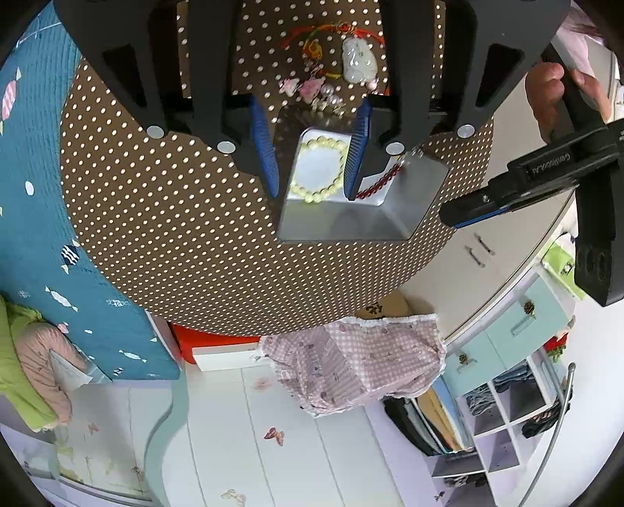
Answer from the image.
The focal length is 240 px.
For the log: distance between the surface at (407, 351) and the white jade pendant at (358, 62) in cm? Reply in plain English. approx 108.3 cm
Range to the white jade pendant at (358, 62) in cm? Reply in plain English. The white jade pendant at (358, 62) sits about 14.9 cm away.
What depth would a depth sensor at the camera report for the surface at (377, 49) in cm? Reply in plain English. It's roughly 14.9 cm from the lens.
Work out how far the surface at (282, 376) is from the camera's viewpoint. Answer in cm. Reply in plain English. 121.6 cm or so.
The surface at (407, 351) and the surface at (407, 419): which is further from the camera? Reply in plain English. I think the surface at (407, 419).
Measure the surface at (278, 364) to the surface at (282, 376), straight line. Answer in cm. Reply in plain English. About 7.7 cm, straight-line.
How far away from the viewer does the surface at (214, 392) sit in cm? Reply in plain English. About 122.7 cm from the camera.
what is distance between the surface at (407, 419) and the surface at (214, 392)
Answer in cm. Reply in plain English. Straight line: 120.2 cm.
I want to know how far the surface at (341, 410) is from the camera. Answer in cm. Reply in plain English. I'd estimate 108.9 cm.
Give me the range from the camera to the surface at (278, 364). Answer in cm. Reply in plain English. I'd estimate 122.8 cm.
